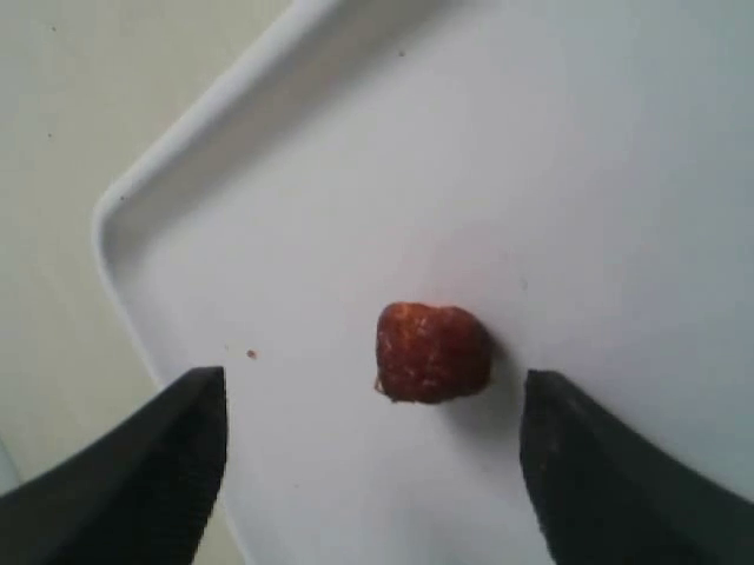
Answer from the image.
right shift needed to reach the white tray at pixel column 533, row 165? (yes/no)
=> yes
Before grasping, in my camera's picture, do I need to go up or down to point straight at the white tray at pixel column 533, row 165?
=> up
How far forward must the end effector still travel before its fingertips come level with the white tray at pixel column 533, row 165?
=> ~0.4 inches
